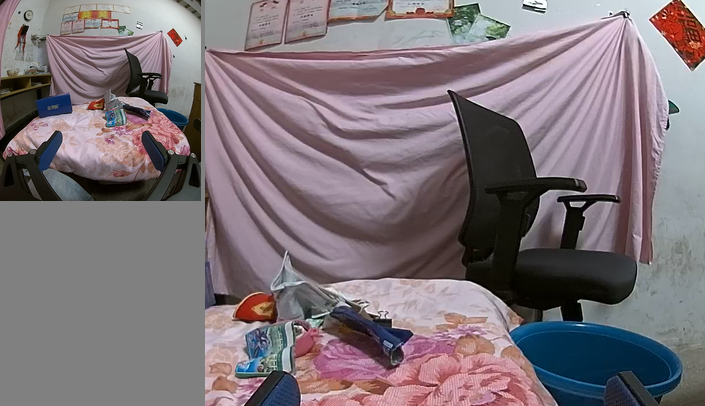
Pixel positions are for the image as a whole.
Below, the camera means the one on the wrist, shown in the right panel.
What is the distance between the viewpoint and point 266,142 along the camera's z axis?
1.267 metres

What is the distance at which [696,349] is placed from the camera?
4.639 ft

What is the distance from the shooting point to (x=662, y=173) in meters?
1.415

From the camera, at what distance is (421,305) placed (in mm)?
508

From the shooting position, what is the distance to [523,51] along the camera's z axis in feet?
4.432

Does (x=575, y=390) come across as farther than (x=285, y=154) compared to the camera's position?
No

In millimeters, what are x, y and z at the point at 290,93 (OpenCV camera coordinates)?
(-641, -461, 1298)

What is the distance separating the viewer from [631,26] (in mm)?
1354

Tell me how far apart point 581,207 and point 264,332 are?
1.131 metres

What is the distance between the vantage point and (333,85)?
1.309 metres

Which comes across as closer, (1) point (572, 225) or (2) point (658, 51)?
(1) point (572, 225)

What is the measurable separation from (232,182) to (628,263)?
144.8cm

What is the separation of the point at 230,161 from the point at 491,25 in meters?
1.183

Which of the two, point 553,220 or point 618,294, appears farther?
point 553,220

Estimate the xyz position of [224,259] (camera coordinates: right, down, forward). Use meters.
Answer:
(-0.925, 0.189, 1.238)

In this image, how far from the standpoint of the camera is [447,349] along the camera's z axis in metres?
0.332

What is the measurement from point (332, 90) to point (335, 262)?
66.3 centimetres
